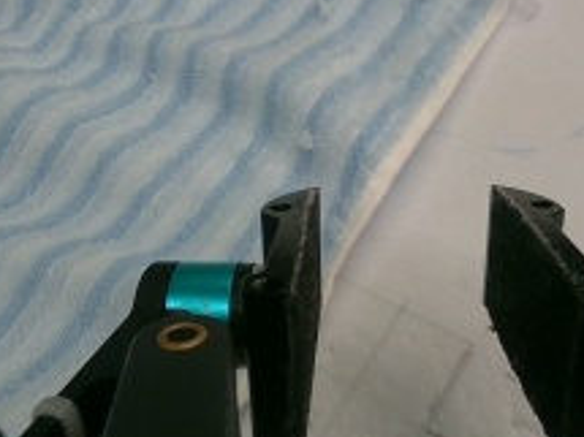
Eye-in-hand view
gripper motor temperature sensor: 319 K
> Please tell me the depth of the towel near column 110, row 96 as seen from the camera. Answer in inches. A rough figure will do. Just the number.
8
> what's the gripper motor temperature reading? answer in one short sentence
the gripper motor temperature reads 319 K.
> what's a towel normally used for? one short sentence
it's used for drying things off.
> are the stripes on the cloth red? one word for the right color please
blue
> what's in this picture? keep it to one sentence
a black gripper with its two fingers apart is over a striped cloth lying on a pale surface with some faint lines on it.
